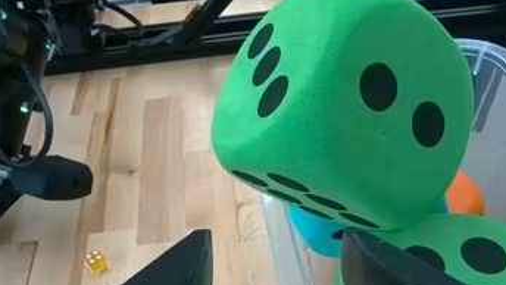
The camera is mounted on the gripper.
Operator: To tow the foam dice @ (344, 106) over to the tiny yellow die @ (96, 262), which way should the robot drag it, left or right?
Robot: Left
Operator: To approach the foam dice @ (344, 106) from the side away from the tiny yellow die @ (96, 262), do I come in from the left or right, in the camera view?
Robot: Right
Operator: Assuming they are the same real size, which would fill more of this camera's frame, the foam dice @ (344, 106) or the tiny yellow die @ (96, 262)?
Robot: The foam dice
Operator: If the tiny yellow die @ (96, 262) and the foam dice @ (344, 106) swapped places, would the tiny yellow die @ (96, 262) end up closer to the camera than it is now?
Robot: Yes
